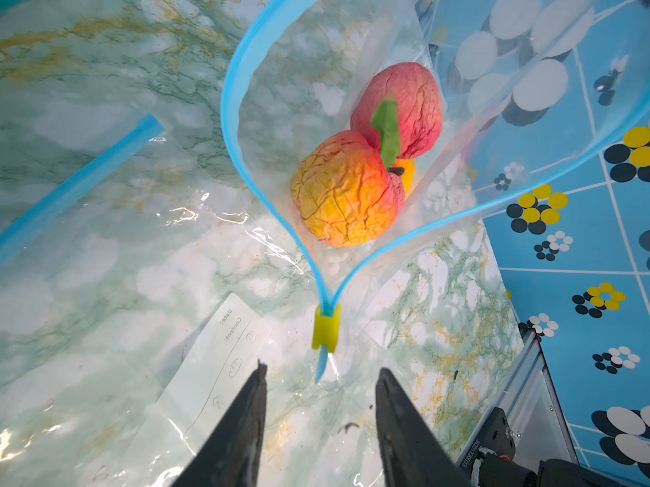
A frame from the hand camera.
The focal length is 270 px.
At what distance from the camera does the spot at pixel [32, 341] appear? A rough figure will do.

About 170 millimeters from the camera.

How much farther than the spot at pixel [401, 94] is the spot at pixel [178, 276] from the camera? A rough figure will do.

About 53 millimeters.

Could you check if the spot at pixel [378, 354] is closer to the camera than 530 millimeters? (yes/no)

yes

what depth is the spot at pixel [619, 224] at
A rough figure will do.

462 millimeters, roughly.

